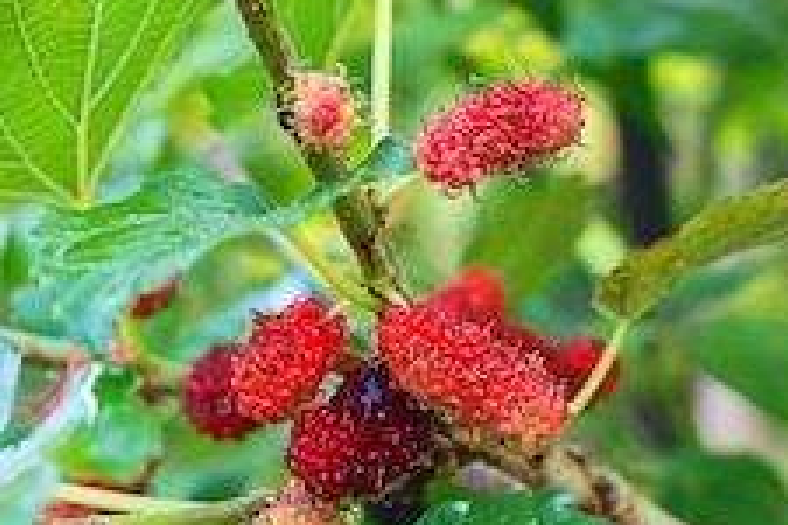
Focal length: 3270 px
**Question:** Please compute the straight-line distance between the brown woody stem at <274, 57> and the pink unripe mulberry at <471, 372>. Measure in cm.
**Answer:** 4.4

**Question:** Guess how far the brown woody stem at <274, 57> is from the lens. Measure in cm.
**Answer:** 38.4

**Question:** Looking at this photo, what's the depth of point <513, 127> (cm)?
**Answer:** 39.3

